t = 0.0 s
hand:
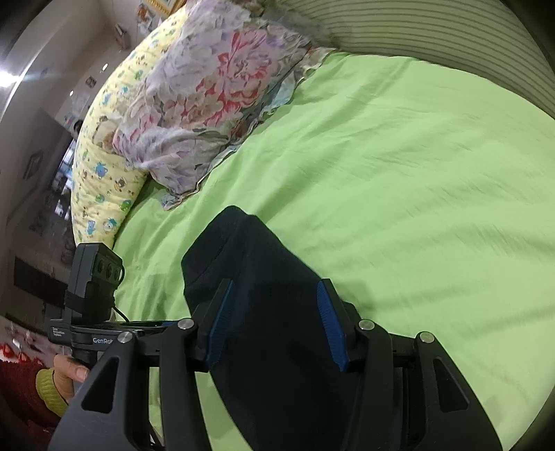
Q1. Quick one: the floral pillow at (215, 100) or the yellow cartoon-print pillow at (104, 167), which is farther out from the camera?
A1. the yellow cartoon-print pillow

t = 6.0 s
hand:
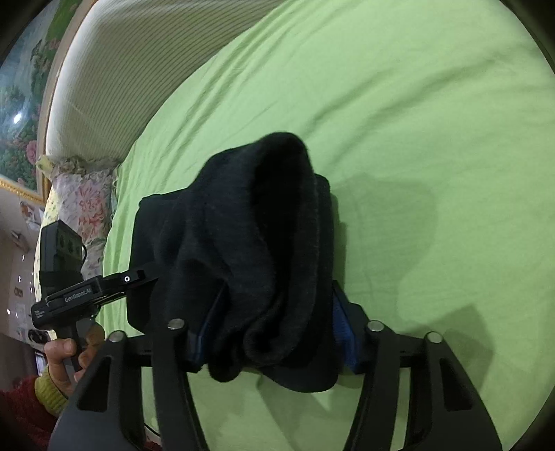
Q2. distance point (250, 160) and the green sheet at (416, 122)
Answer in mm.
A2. 118 mm

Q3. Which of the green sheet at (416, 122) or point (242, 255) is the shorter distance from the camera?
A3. point (242, 255)

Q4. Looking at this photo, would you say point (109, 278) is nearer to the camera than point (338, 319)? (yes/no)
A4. no

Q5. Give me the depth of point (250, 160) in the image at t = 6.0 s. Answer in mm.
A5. 81 mm

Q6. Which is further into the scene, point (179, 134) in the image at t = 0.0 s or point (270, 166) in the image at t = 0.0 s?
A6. point (179, 134) in the image at t = 0.0 s

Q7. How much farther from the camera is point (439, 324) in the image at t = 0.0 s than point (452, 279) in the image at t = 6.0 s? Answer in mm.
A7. 23 mm

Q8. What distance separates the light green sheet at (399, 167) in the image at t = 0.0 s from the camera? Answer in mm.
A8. 158 mm

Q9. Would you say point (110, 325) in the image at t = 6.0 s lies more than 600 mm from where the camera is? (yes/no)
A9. no

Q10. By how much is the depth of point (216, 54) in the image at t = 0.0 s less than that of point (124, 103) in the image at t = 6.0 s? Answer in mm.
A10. 121 mm

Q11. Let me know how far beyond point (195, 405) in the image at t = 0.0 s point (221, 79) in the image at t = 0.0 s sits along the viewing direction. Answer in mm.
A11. 208 mm

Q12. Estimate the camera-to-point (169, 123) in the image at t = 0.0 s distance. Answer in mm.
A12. 282 mm

